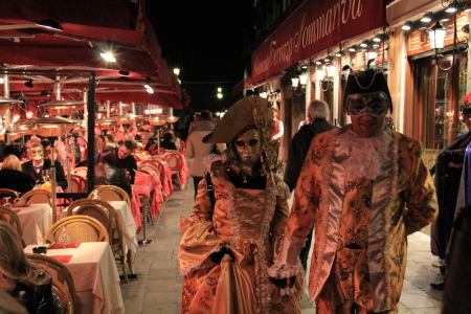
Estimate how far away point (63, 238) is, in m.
4.895
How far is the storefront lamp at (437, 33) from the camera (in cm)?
670.7
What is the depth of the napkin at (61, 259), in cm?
409.4
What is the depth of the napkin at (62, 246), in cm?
445.3
